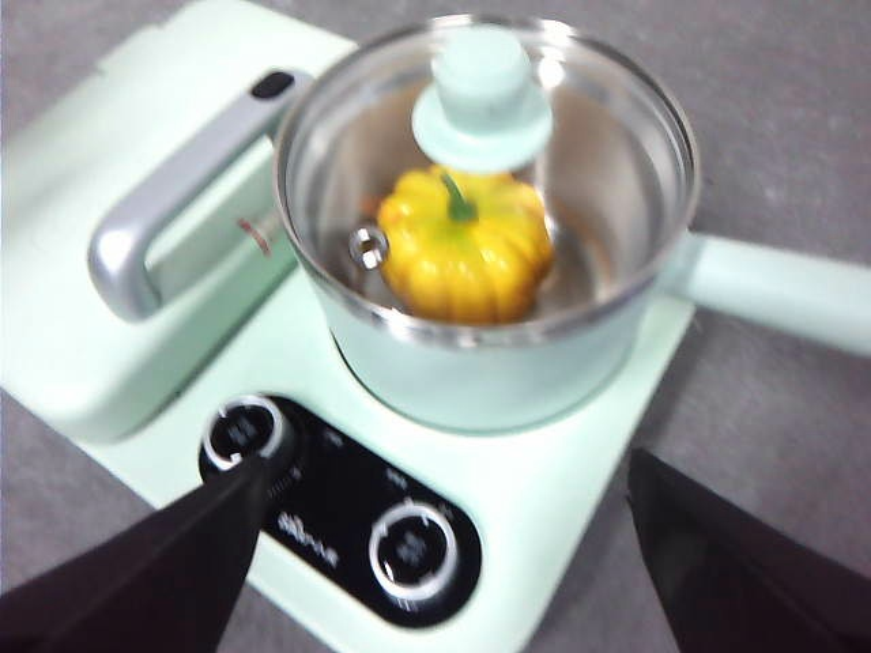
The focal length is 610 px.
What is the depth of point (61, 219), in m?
0.301
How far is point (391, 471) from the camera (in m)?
0.261
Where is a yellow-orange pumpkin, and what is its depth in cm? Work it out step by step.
Pixel: (470, 252)
Endpoints: (387, 237), (551, 257)
Span in pixels = sqrt((551 - 387)^2 + (257 - 237)^2) = 165 px
True span: about 7.4 cm
Depth = focal length * true span / span in pixels = 610 * 7.4 / 165 = 27.4 cm
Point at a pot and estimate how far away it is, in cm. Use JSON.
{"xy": [490, 367], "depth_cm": 21.3}
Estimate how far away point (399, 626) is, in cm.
23.1
